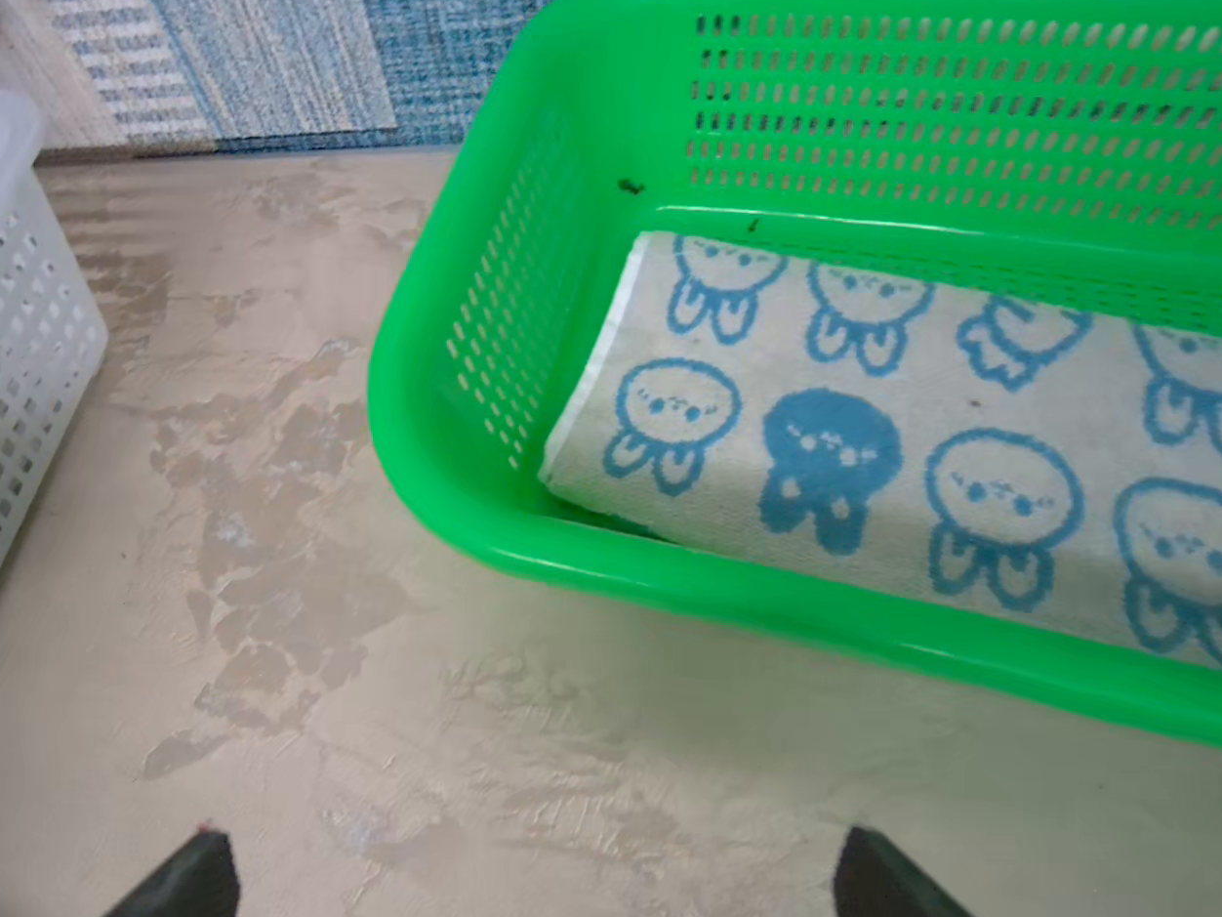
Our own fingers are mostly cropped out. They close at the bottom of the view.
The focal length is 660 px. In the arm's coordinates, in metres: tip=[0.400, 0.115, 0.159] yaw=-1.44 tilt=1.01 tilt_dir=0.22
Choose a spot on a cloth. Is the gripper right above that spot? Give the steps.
Cloth: at (1077, 473)
Spot straight below the gripper: (589, 904)
Offset right in the image ≈ 0.182 m
Offset up in the image ≈ 0.122 m
Image right, in the arm's axes = (cos(yaw), sin(yaw)) = (cos(-1.44), sin(-1.44)) = (0.130, -0.991)
Image up, in the arm's axes = (-sin(yaw), cos(yaw)) = (0.991, 0.130)
Move = offset right * image right + offset up * image up = 0.182 * (0.130, -0.991) + 0.122 * (0.991, 0.130) = (0.145, -0.165) m
Target = tip + move = (0.400, 0.115) + (0.145, -0.165) = (0.545, -0.050) m
Length of the move = sqrt(0.145^2 + (-0.165)^2) = 0.220 m
Lined up (within 0.02 m)? 0.220 >= 0.02, so no
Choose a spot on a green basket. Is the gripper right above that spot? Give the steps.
Green basket: at (1167, 139)
Spot straight below the gripper: (589, 904)
Offset right in the image ≈ 0.245 m
Offset up in the image ≈ 0.243 m
Image right, in the arm's axes = (cos(yaw), sin(yaw)) = (cos(-1.44), sin(-1.44)) = (0.130, -0.991)
Image up, in the arm's axes = (-sin(yaw), cos(yaw)) = (0.991, 0.130)
Move = offset right * image right + offset up * image up = 0.245 * (0.130, -0.991) + 0.243 * (0.991, 0.130) = (0.273, -0.211) m
Target = tip + move = (0.400, 0.115) + (0.273, -0.211) = (0.673, -0.096) m
Length of the move = sqrt(0.273^2 + (-0.211)^2) = 0.345 m
Lined up (within 0.02 m)? 0.345 >= 0.02, so no
